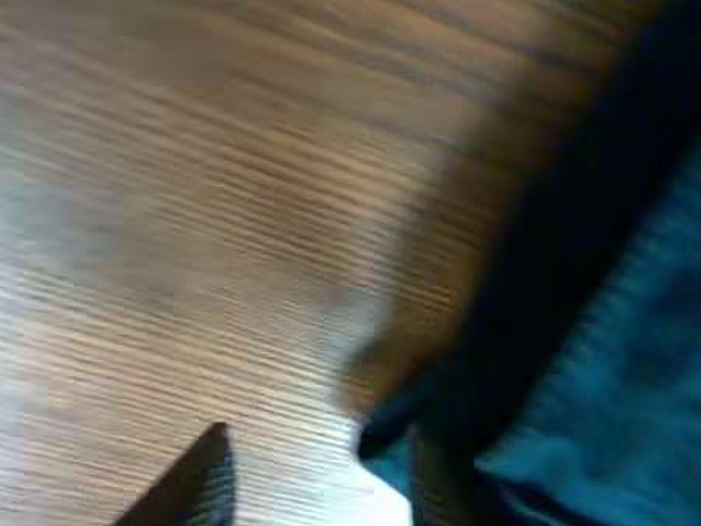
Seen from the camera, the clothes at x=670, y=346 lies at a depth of 13 cm.
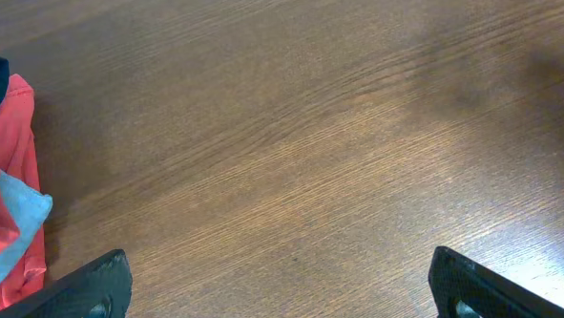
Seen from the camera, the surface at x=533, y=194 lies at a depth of 29 cm.
